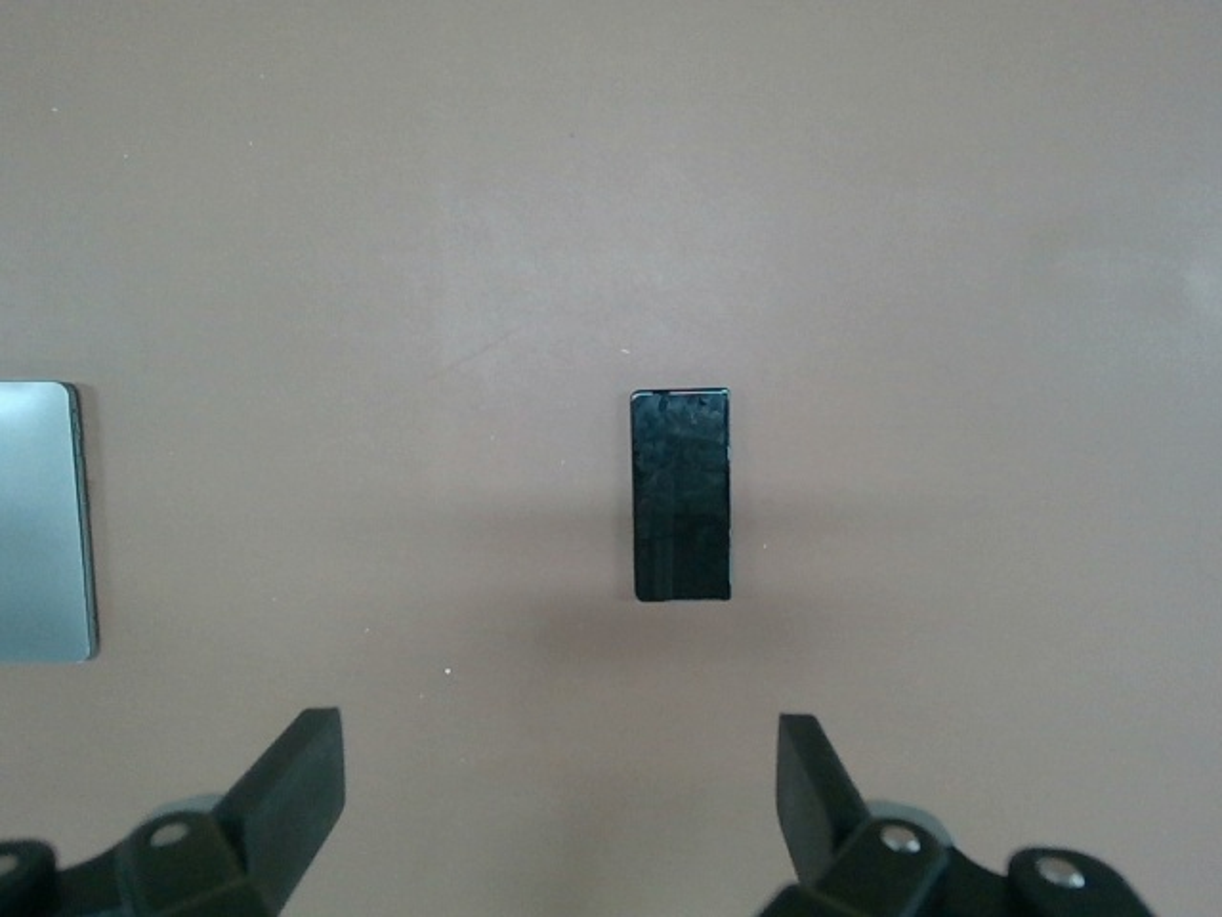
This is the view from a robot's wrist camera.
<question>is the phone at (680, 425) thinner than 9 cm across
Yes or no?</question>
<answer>yes</answer>
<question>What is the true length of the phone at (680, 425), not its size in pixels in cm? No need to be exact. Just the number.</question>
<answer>15</answer>
